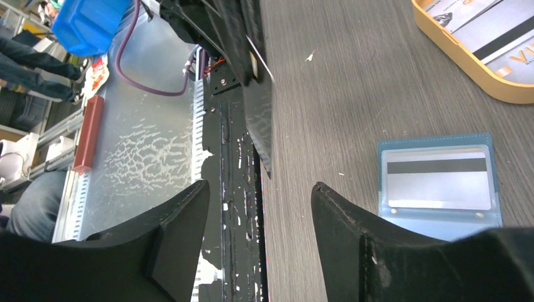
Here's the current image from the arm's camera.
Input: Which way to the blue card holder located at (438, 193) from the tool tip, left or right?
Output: right
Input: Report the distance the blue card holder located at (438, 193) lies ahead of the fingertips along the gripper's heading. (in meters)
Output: 0.058
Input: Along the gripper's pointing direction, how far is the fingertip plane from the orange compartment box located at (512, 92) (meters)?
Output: 0.115
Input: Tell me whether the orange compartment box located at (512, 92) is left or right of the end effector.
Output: right
